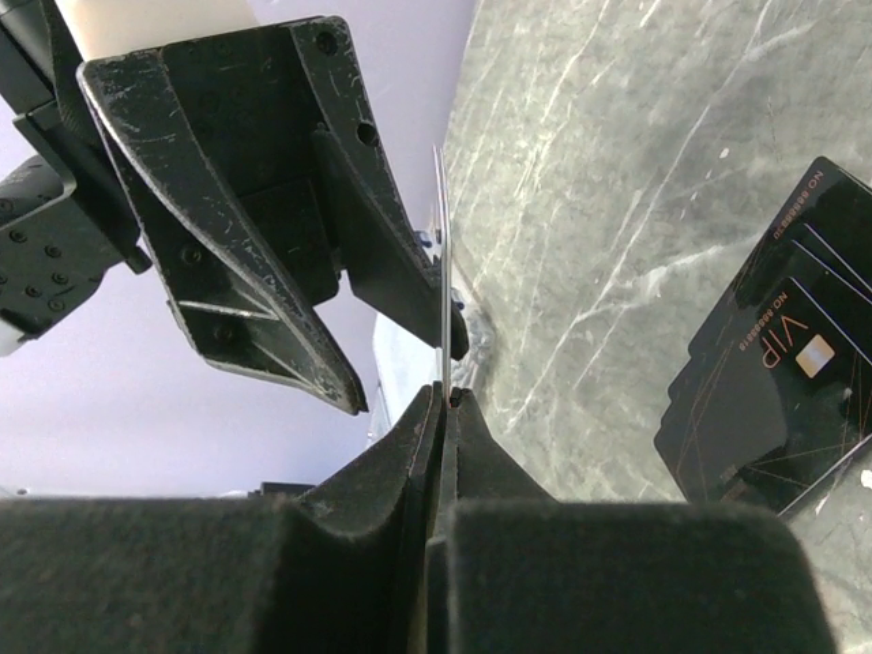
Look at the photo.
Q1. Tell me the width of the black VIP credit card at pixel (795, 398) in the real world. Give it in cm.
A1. 5.4 centimeters

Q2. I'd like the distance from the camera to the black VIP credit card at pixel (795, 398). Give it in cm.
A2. 18.0 centimeters

